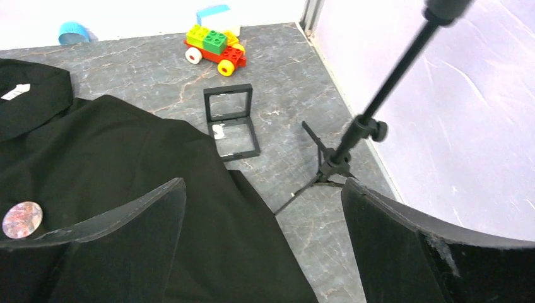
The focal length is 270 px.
Question: How far back from the lens is the fabric seen at (91, 151)?
A) 22 centimetres B) 39 centimetres
Answer: B

Question: Is the collar less than 20 centimetres away from the gripper tips or not?
A) Yes B) No
Answer: B

Question: From the fingertips, how far forward (along the gripper axis) is the thin black rod seen at (351, 137)?
A) 11 centimetres B) 17 centimetres C) 5 centimetres D) 8 centimetres
Answer: A

